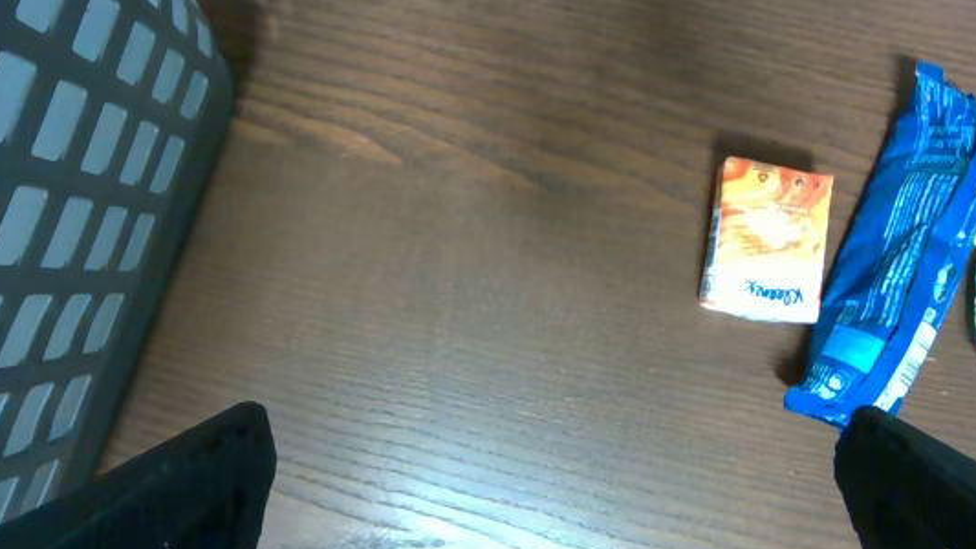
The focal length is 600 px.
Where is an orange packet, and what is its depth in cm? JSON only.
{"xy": [769, 226], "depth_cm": 28.6}
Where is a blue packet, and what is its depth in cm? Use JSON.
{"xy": [900, 266], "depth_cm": 28.4}
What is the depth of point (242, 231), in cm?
32.0
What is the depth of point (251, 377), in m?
0.308
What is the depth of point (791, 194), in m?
0.288
